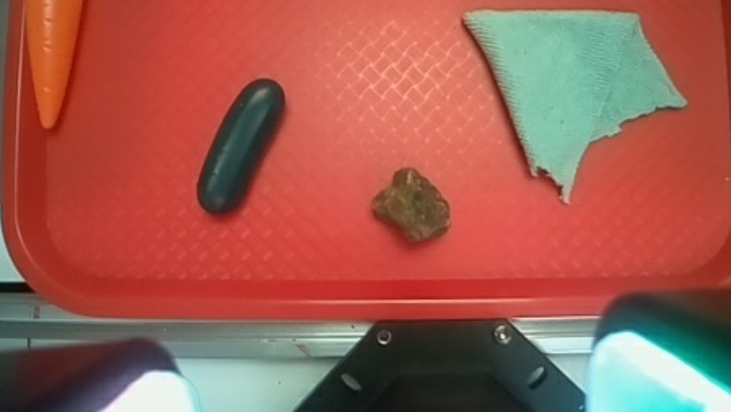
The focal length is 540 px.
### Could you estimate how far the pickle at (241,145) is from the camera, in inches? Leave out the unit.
11

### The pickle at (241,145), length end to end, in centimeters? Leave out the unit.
7

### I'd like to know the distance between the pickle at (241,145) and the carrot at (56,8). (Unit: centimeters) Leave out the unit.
12

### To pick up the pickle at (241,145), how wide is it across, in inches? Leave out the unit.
1

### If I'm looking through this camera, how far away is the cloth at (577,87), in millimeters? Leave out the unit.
287

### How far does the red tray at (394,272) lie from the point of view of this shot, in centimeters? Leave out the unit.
28

